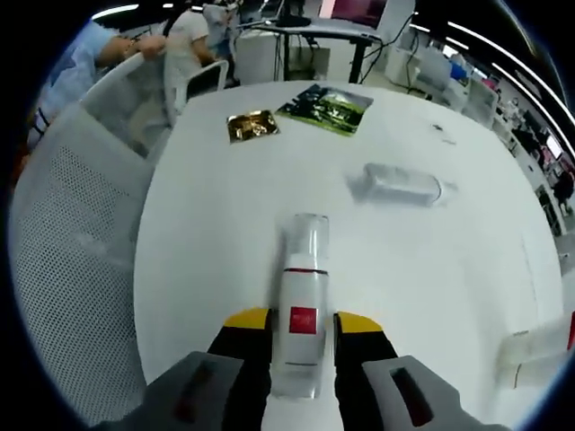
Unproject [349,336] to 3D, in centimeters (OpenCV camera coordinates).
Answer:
(2.4, 5.3, 7.7)

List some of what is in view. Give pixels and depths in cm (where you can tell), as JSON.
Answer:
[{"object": "white table", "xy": [207, 268], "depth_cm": 13.2}, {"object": "clear bottle", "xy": [402, 186]}, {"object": "mesh chair", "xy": [75, 234]}, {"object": "white bottle", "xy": [301, 311], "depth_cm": 9.6}, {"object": "gold sachet", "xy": [251, 125], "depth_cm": 21.7}]

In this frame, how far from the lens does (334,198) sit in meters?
0.168

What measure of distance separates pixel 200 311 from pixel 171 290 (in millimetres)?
32

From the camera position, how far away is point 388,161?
0.657 ft

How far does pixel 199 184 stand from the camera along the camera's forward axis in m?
0.169

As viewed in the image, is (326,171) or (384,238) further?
(326,171)

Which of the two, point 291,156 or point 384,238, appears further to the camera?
point 291,156

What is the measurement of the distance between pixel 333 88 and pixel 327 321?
1.224ft

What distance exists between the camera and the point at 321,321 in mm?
95

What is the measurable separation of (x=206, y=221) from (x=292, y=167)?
0.319 feet

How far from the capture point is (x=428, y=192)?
0.493 ft

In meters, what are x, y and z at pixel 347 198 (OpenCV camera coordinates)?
(0.044, -0.024, 0.169)

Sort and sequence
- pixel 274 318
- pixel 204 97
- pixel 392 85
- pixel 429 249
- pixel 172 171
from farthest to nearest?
pixel 392 85 > pixel 204 97 > pixel 172 171 > pixel 429 249 > pixel 274 318

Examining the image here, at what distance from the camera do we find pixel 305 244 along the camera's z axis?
0.118m

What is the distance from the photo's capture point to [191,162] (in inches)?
7.26

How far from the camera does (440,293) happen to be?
0.129 meters

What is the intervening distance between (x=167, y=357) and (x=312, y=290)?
0.129m
